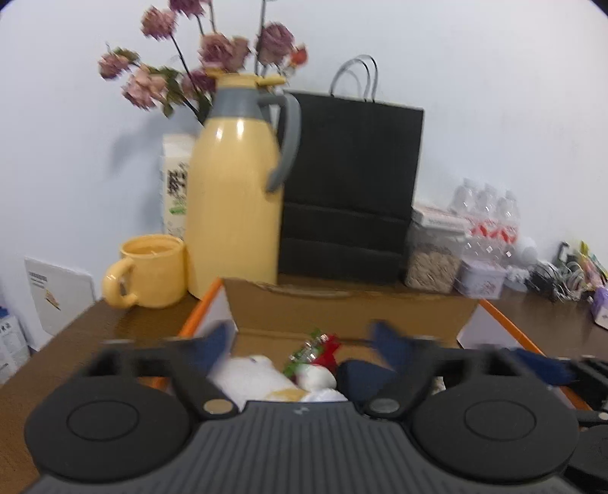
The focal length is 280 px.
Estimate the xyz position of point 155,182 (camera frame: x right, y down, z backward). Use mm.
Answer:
(-349, -169, -598)

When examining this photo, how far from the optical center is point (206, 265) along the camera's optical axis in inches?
14.37

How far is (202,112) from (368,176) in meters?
0.311

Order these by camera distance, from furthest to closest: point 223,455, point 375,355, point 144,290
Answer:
point 144,290 > point 375,355 > point 223,455

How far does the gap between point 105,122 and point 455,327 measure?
87.3 centimetres

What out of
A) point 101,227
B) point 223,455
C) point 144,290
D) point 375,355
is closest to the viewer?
point 223,455

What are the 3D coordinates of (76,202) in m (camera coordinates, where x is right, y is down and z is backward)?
(-0.657, -0.149, -0.622)

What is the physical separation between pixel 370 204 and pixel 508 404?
1.474 feet

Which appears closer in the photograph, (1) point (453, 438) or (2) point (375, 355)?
(1) point (453, 438)

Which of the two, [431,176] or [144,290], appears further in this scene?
[431,176]

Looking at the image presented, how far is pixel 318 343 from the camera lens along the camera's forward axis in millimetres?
245

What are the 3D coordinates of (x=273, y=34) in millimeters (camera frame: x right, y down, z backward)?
(-42, -326, -328)

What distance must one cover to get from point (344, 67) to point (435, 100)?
20.9 cm

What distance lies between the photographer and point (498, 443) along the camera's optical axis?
1.51 inches

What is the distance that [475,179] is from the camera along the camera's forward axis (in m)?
0.552

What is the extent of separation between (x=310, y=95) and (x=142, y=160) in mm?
429

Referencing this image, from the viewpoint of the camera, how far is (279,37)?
0.332 metres

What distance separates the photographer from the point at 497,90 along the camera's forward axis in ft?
1.556

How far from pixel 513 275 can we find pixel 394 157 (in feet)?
1.468

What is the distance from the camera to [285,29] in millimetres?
331

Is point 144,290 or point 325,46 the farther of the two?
point 325,46

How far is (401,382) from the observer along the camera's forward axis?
0.228 ft

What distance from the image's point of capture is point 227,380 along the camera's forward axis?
0.622 ft
